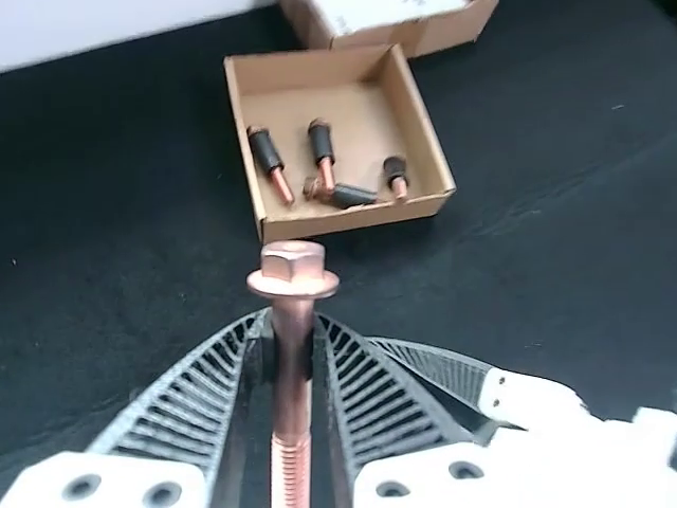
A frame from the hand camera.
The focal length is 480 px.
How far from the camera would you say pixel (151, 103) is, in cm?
42.6 centimeters

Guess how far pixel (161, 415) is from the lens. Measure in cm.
9.1 centimeters

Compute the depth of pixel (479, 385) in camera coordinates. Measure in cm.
19.1 centimeters

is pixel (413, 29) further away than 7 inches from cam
Yes

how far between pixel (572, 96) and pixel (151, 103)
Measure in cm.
40.0 centimeters

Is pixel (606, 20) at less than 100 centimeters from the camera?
Yes

